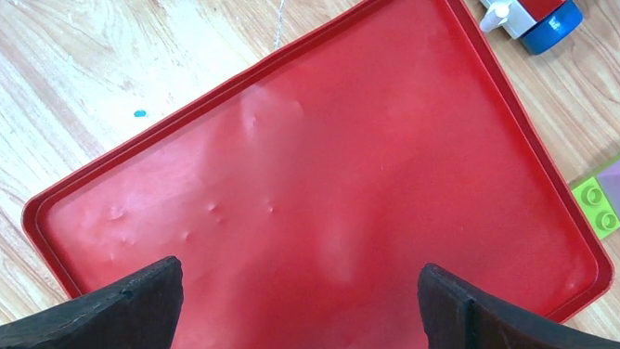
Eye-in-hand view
| TCP-closest the toy near (539, 20) or the red tray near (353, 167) | The red tray |
